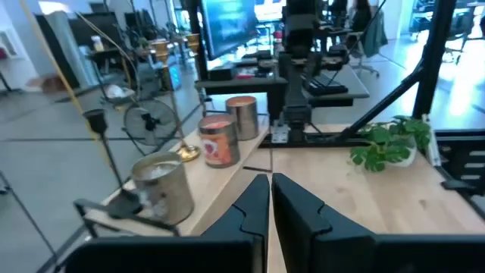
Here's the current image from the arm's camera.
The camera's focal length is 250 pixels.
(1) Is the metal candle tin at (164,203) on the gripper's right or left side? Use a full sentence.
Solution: To line up with the metal candle tin at (164,203), the gripper must shift left.
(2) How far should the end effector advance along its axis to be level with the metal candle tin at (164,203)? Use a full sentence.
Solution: Looking down the gripper's axis, the fingertips are behind the metal candle tin at (164,203) by 200 mm.
